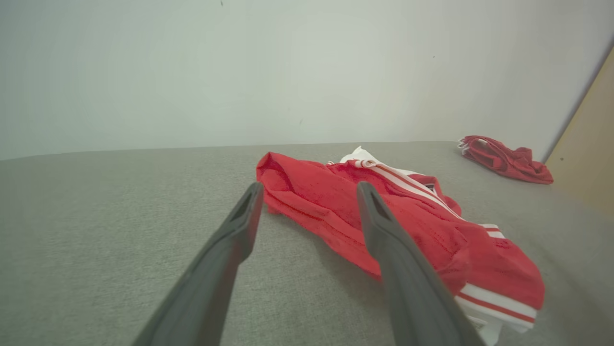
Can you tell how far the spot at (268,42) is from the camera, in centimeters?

51.1 centimeters.

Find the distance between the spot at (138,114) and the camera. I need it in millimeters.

Close to 495 millimeters.

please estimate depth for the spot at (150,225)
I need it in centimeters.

About 22.6 centimeters from the camera.

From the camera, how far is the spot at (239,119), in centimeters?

About 56.7 centimeters.

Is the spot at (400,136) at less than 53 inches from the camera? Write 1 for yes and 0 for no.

1

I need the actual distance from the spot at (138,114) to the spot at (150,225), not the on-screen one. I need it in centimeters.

Close to 38.1 centimeters.

